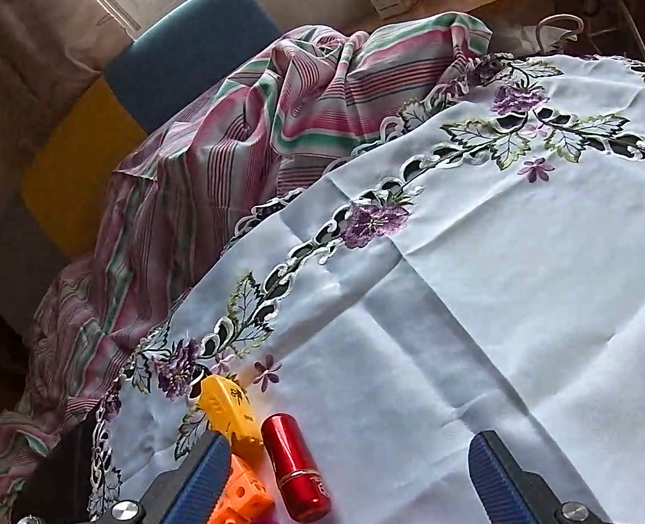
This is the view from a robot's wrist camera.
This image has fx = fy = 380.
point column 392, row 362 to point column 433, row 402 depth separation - 32 mm
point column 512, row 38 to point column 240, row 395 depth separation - 380 mm
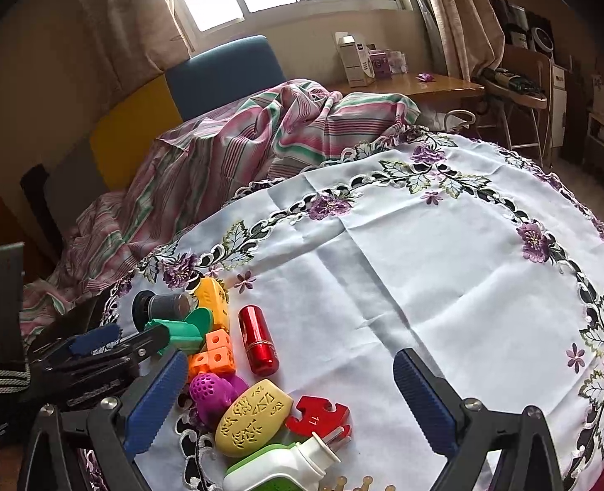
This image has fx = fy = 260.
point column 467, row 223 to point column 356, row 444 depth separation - 120 mm
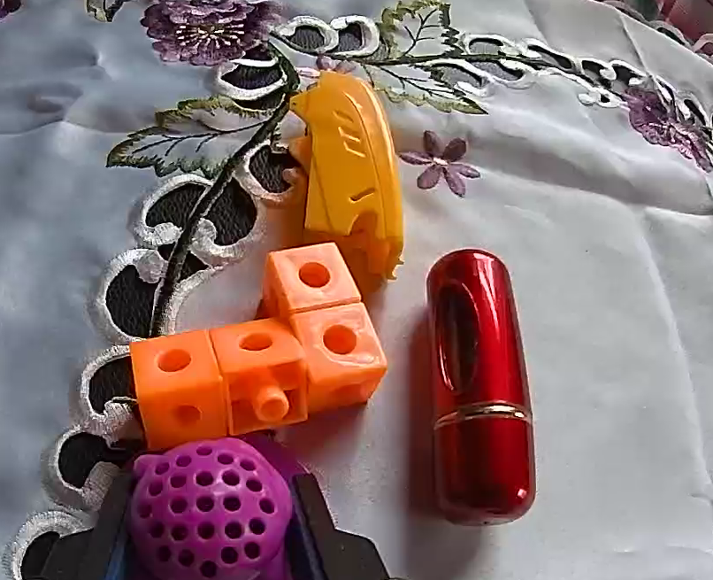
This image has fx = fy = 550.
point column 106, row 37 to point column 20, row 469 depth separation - 96 mm
